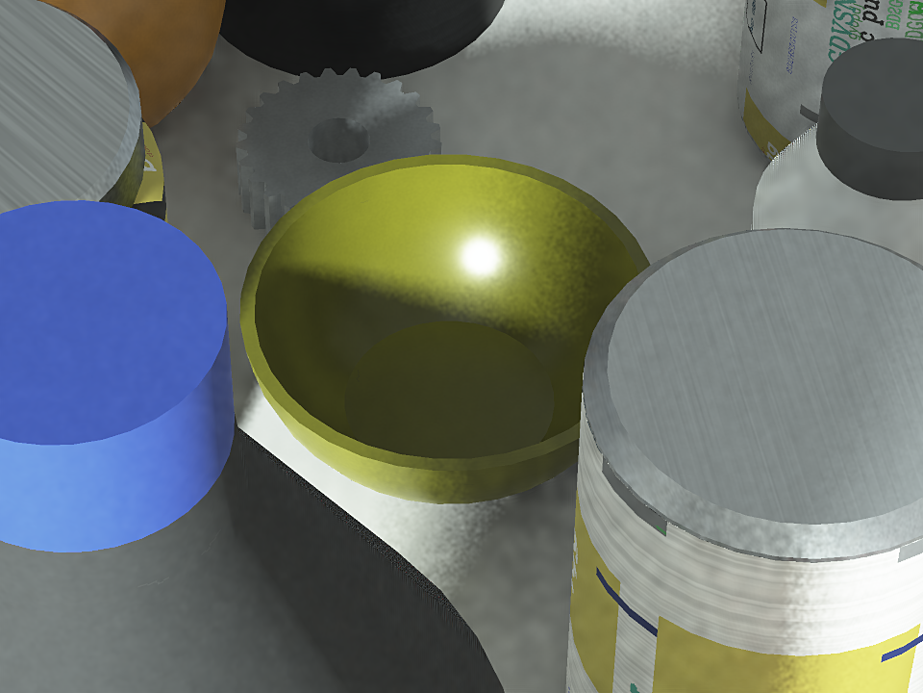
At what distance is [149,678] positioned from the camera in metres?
0.317

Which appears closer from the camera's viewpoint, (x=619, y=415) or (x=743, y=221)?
(x=619, y=415)

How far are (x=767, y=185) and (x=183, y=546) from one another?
0.339m

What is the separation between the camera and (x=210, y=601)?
318 millimetres

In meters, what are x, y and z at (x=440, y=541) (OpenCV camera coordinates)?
(-0.004, 0.040, 0.678)

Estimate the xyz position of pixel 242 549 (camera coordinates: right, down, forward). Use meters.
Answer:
(-0.021, 0.020, 0.321)

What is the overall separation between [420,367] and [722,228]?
8.0 centimetres

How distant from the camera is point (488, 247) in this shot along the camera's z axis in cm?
70.9

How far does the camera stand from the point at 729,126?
0.756 meters

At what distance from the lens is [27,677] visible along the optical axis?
0.317m

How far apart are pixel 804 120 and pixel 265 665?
418mm

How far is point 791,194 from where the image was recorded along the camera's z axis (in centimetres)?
62.7

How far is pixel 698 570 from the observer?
1.815 ft

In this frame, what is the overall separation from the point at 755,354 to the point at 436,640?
0.713ft

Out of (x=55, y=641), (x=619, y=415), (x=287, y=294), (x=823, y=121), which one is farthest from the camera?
(x=287, y=294)

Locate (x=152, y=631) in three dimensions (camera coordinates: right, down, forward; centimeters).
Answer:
(-3.0, 2.7, 31.6)

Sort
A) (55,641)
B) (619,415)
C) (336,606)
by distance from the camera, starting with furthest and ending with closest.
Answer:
(619,415)
(336,606)
(55,641)

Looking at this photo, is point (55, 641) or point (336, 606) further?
point (336, 606)

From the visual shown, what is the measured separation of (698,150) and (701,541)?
0.218 m

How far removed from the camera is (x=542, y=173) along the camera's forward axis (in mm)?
699

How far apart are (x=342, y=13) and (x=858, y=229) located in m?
0.174

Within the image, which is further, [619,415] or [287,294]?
[287,294]

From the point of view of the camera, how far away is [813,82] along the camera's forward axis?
713mm
